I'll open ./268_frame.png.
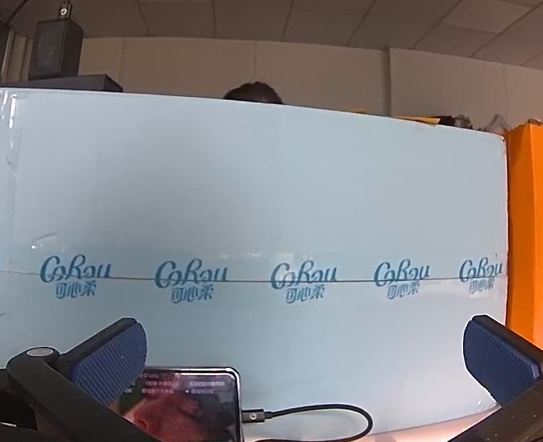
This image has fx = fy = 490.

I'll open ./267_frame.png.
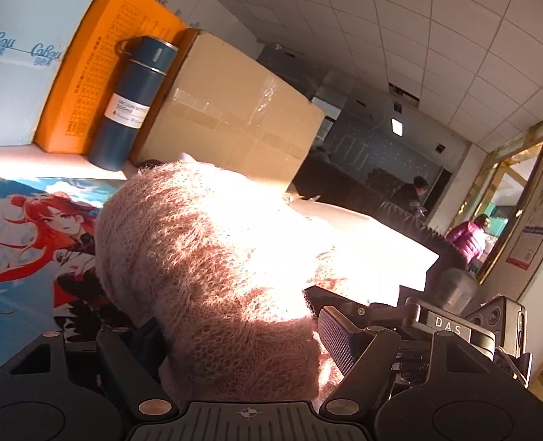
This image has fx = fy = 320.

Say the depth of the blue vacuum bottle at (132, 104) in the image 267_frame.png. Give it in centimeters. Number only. 42.1
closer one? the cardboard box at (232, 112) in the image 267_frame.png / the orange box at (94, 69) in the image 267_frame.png orange box
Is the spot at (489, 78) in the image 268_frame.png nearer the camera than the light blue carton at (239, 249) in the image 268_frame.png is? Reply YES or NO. NO
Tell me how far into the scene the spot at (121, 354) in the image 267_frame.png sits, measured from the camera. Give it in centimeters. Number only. 7.8
